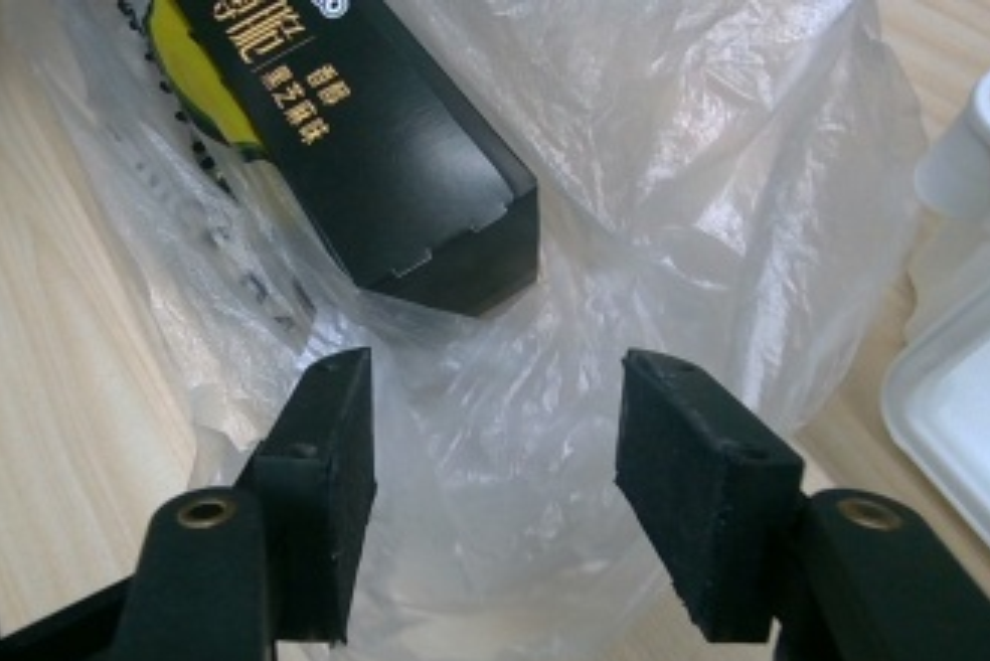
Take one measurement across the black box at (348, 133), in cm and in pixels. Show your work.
Actual size ≈ 5.4 cm
Endpoints: (294, 189), (427, 53)
Size in pixels = √((427 − 294)² + (189 − 53)²) = 190 px
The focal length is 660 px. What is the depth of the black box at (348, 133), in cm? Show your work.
Depth = focal length × actual size ÷ size in pixels = 660 × 5.4 ÷ 190 = 18.8 cm
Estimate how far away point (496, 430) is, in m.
0.186
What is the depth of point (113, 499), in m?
0.206
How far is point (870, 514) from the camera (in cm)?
6.7
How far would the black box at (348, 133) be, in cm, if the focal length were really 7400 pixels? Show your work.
Depth = focal length × actual size ÷ size in pixels = 7400 × 5.4 ÷ 190 = 210.3 cm
